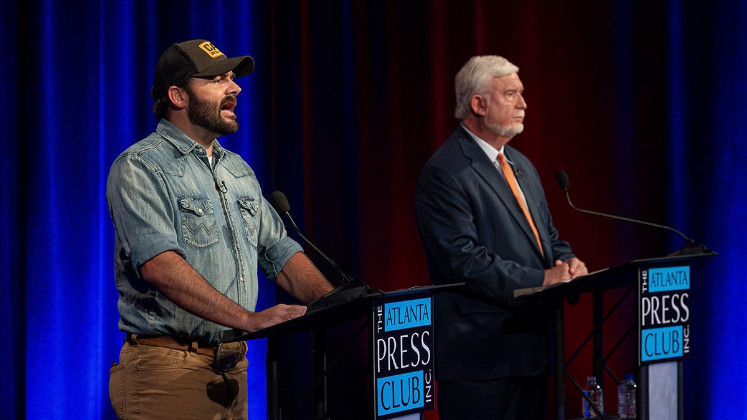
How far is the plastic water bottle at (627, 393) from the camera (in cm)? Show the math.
Edges: (626, 374), (626, 419)
Real span: about 21.0 cm
Span in pixels = 419 - 374 = 45 px
Focal length: about 1810 px
Distance = focal length * real span / span in pixels = 1810 * 21.0 / 45 = 844.7 cm
